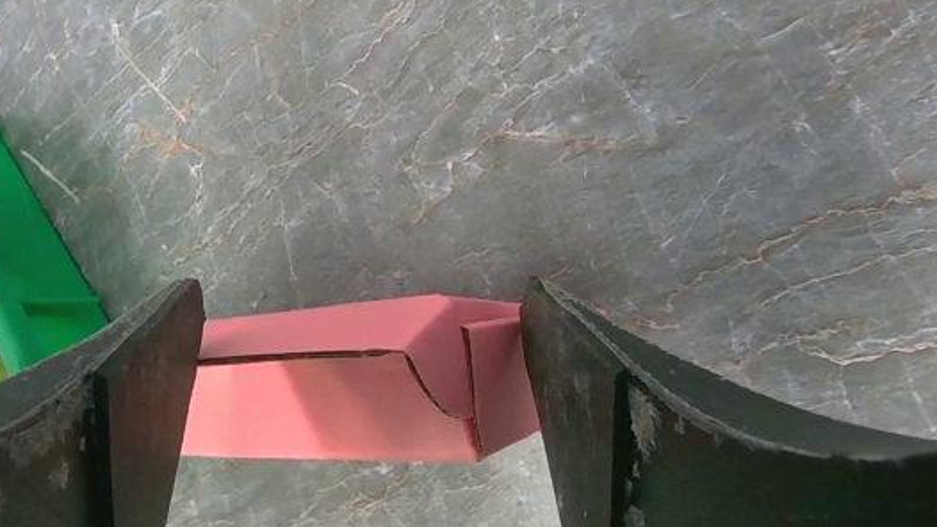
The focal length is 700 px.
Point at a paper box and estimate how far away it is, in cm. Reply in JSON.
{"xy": [396, 380], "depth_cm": 13.7}
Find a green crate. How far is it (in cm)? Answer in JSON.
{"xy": [40, 308], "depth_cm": 29.6}
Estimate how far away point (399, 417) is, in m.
0.140
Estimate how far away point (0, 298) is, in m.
0.280
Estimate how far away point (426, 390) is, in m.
0.134
